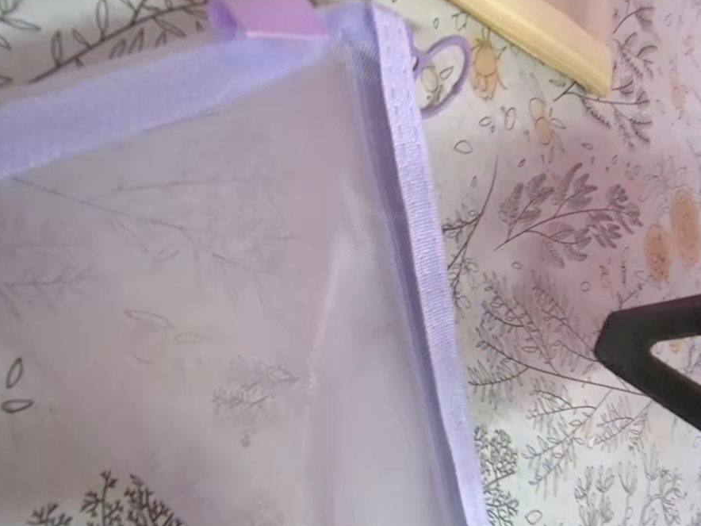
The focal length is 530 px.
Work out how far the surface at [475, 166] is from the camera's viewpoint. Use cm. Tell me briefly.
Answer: Approximately 18 centimeters.
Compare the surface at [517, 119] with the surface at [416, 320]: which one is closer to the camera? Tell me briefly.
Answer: The surface at [416, 320], by the look of it.
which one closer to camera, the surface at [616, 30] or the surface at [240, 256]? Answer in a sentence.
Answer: I'd say the surface at [240, 256].
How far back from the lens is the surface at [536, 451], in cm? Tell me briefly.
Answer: Maybe 19 centimeters.
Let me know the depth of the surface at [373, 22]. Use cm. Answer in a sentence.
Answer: Its depth is about 15 centimeters.
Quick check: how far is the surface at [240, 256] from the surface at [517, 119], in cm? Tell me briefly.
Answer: 12 centimeters
